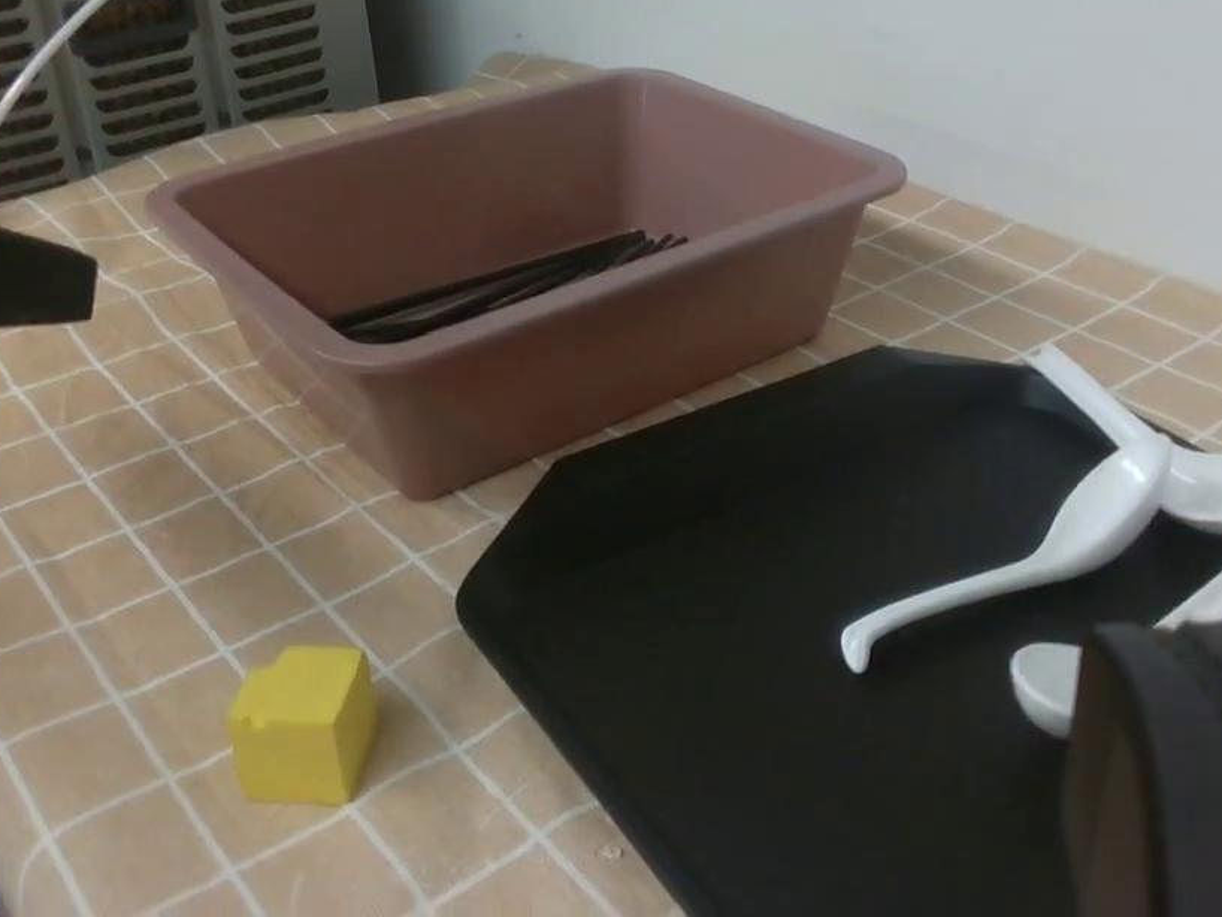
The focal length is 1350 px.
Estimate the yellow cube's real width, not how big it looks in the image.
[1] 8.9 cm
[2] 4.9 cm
2
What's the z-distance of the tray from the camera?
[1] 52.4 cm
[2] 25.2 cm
1
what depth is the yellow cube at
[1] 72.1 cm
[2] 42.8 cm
2
